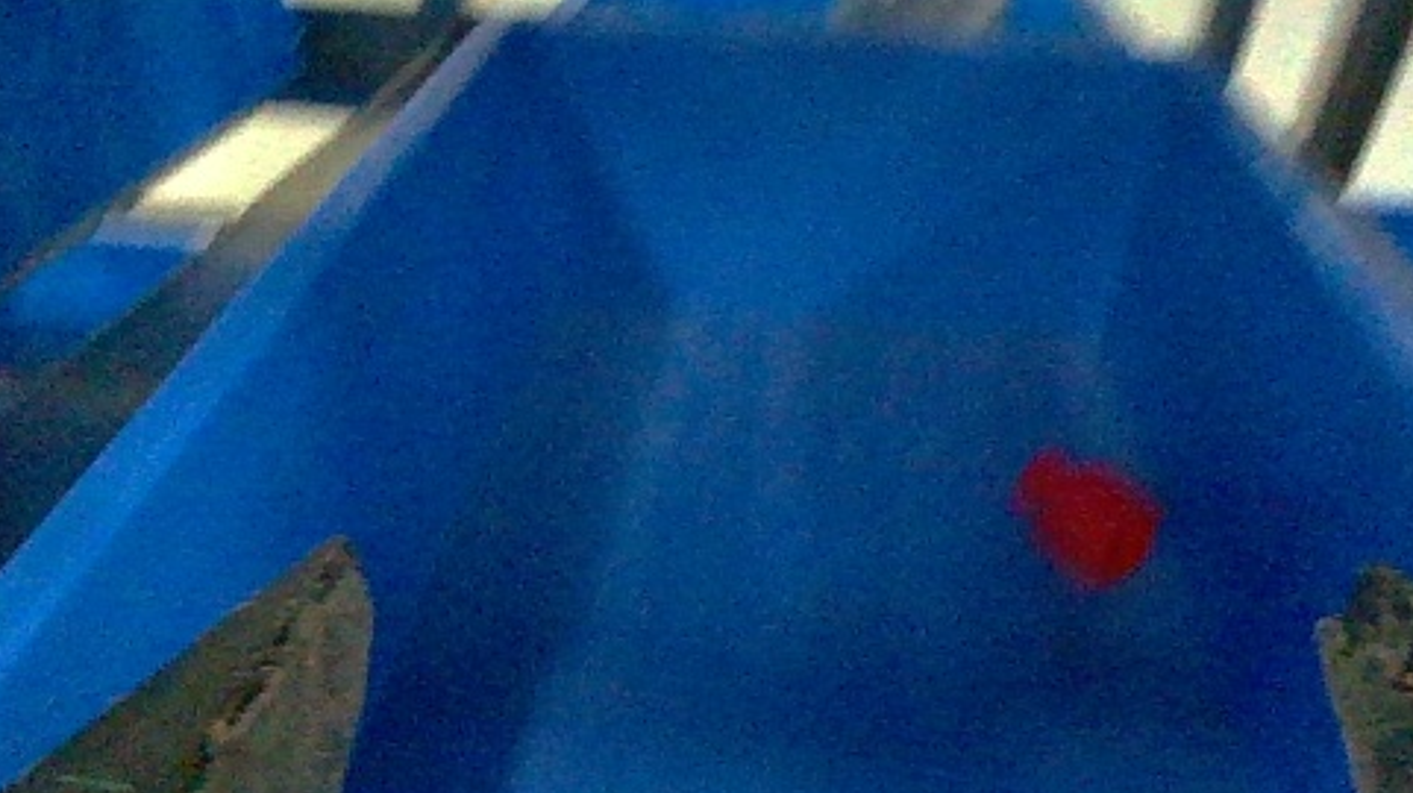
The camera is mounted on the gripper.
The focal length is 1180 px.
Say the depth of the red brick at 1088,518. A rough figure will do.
49 centimetres
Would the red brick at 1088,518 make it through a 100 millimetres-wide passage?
Yes
